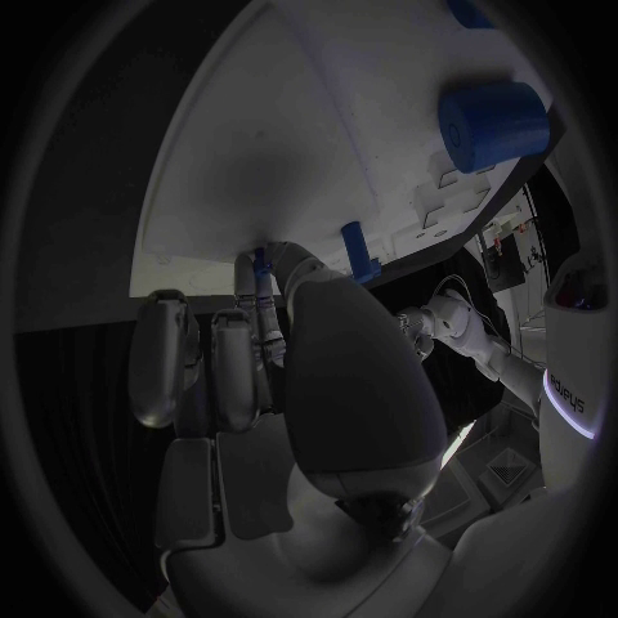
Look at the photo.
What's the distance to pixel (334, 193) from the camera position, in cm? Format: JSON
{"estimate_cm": 8.6}

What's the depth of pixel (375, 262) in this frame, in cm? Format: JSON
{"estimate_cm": 25.2}

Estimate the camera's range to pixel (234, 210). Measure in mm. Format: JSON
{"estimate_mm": 75}

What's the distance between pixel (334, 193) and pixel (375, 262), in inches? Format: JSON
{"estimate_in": 7.5}

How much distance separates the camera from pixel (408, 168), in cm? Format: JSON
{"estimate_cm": 8.8}

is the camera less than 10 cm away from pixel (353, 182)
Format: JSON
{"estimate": true}

